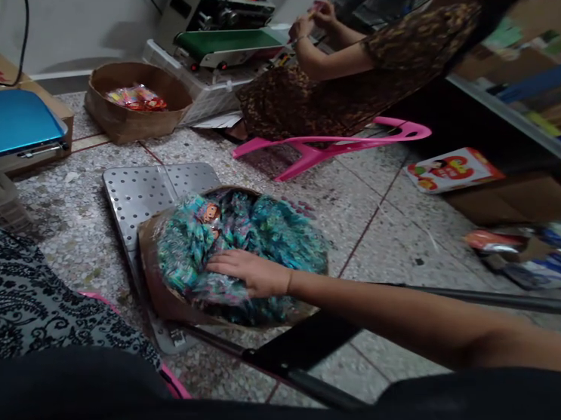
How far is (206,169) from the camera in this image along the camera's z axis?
0.884 metres

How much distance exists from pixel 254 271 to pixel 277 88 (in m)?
0.992

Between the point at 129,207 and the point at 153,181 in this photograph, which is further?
the point at 153,181

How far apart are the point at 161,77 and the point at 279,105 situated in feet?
1.715

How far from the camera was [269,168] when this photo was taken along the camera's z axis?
4.480ft

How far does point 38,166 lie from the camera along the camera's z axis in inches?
20.94

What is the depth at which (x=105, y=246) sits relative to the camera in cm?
63.8

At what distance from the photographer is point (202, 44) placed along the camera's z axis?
79.6 cm

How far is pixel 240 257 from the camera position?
40.9 centimetres

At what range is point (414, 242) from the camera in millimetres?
1999

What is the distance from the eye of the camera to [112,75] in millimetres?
655

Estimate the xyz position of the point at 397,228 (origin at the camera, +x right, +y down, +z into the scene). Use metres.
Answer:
(0.639, 0.132, 1.938)

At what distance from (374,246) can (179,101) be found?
142.2 centimetres

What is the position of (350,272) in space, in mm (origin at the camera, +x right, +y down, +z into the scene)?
(279, 376, 1408)

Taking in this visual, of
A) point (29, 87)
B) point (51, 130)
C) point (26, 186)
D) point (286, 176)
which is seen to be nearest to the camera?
point (51, 130)

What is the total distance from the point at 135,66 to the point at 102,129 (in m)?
0.346

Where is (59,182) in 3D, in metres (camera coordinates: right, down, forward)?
(-0.700, -0.107, 0.585)

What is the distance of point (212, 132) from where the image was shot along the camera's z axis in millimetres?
1182

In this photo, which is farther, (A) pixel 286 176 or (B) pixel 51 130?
(A) pixel 286 176

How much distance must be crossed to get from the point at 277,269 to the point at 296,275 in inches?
1.04

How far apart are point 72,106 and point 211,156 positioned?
0.691 metres

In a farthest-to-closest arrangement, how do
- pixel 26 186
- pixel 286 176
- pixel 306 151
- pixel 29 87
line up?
pixel 286 176
pixel 306 151
pixel 26 186
pixel 29 87
